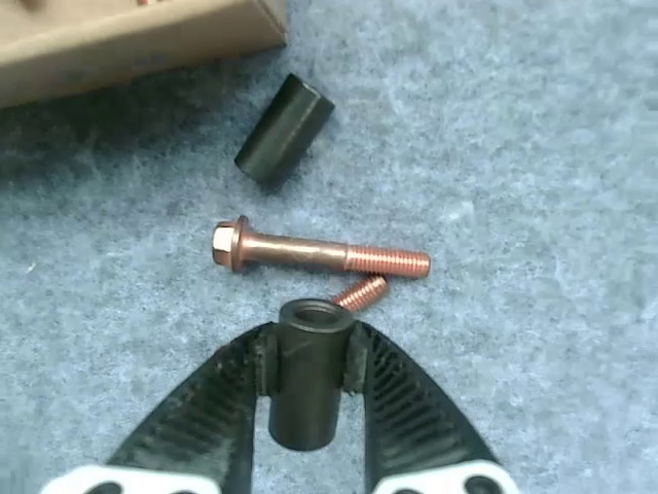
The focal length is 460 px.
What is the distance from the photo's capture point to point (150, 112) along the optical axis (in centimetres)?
16.1

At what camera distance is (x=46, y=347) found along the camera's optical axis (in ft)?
0.610

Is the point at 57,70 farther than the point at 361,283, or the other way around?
the point at 361,283

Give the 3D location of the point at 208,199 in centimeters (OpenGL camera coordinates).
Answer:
(-4.8, 1.7, -16.8)

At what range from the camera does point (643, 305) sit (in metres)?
0.168

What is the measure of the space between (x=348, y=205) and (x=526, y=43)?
0.077 m

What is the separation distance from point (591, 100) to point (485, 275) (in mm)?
67

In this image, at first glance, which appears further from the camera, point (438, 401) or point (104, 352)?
point (104, 352)

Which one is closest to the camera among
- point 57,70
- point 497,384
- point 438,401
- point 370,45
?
point 438,401

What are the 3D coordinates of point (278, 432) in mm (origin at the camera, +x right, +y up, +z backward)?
(-16, -48, -121)

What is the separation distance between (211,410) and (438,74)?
0.122 metres

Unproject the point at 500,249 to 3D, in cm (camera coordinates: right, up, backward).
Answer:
(5.7, -0.1, -16.6)

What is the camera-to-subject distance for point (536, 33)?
0.148 meters

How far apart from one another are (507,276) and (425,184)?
4.5 cm

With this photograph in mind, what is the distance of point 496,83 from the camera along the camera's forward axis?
15.2 centimetres

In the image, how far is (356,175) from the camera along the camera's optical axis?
162 millimetres

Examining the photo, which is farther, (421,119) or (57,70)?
(421,119)

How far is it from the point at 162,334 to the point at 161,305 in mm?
12

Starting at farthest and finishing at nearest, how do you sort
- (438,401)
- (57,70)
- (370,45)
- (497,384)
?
(497,384) → (370,45) → (57,70) → (438,401)

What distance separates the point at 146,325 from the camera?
0.181 metres

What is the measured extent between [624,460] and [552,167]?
12.2cm

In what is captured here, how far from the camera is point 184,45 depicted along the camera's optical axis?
129 mm

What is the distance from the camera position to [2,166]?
169 mm
